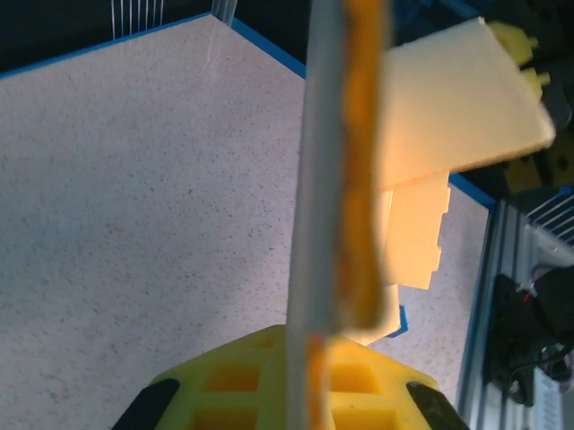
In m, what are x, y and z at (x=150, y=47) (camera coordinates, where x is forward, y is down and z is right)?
(0.600, -0.291, -0.237)

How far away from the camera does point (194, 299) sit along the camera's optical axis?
1.237 feet

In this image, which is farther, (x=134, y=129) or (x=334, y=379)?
(x=134, y=129)

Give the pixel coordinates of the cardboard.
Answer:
[345, 161]

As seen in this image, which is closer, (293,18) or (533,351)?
(533,351)

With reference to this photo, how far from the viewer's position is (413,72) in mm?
88

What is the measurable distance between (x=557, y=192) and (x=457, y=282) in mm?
316

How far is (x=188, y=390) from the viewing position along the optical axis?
5.9 cm

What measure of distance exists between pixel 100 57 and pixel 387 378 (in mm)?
633

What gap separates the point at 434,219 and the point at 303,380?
0.219m

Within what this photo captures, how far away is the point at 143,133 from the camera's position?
486mm

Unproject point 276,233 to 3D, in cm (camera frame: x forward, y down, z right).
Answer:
(46.8, 2.5, -1.4)

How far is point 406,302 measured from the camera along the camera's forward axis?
479mm

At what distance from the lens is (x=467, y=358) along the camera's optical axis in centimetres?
46.1

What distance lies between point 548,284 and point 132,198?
1.736 feet

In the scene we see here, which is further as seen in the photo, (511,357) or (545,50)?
(511,357)

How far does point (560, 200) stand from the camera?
664mm

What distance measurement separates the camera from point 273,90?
2.163 ft
